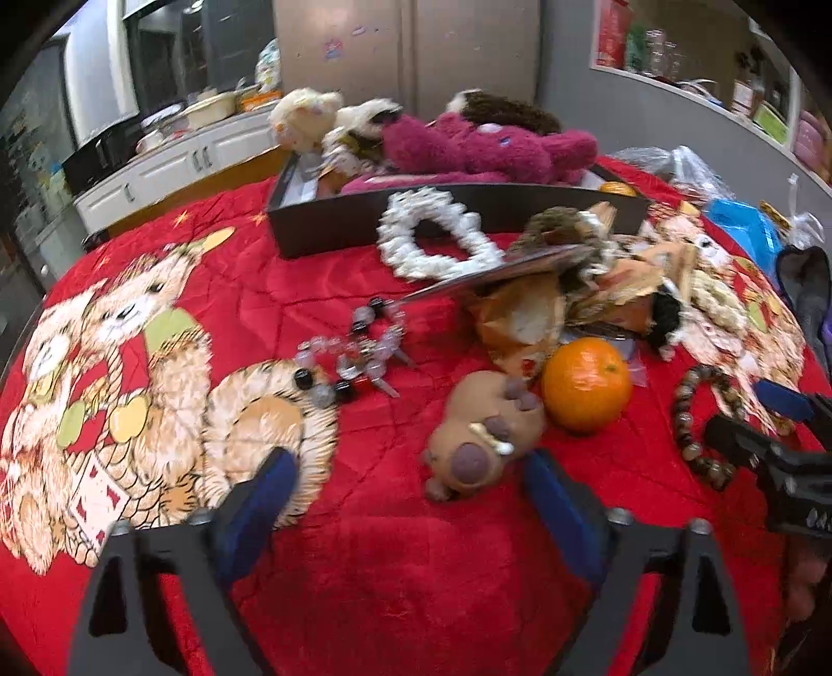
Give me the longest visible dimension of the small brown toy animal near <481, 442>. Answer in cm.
It's about 4.3 cm long.
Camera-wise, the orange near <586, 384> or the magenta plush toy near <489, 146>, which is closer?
That would be the orange.
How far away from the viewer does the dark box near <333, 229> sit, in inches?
The camera is 7.4 in from the dark box near <333, 229>.
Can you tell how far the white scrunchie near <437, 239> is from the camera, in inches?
About 7.7 in from the camera.
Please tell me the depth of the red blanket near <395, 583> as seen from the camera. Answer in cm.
Approximately 8.7 cm.
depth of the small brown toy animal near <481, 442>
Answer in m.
Somewhere near 0.095 m.
